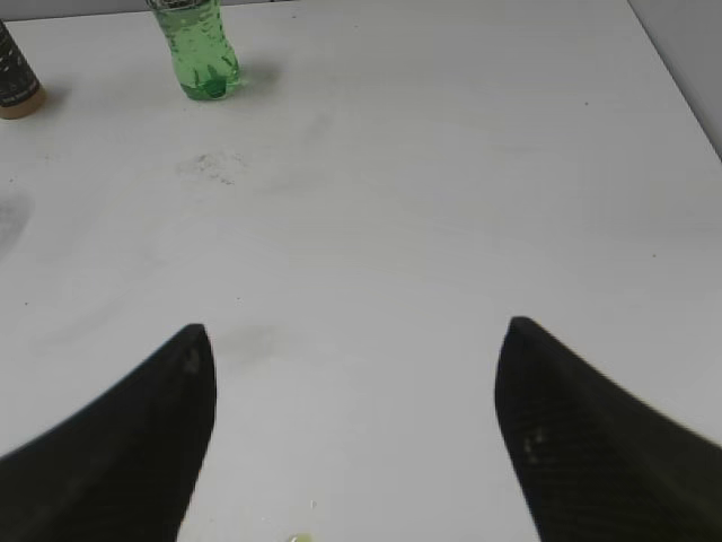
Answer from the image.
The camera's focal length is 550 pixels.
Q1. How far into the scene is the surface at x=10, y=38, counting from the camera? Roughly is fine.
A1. roughly 0.50 meters

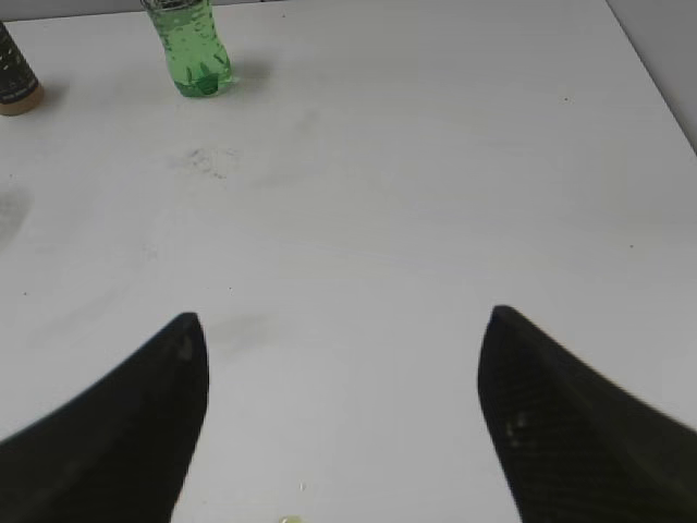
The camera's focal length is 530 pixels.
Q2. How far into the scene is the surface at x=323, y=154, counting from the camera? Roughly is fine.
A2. roughly 0.48 meters

